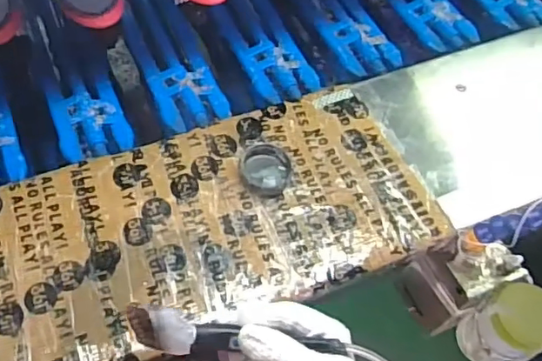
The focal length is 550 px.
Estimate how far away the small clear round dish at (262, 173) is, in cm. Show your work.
Opposite edges: (265, 142), (265, 197)
True size ≈ 6.6 cm
Size in the image = 197 - 142 = 55 px
Depth = focal length * true size / size in the image = 550 * 6.6 / 55 = 66.0 cm
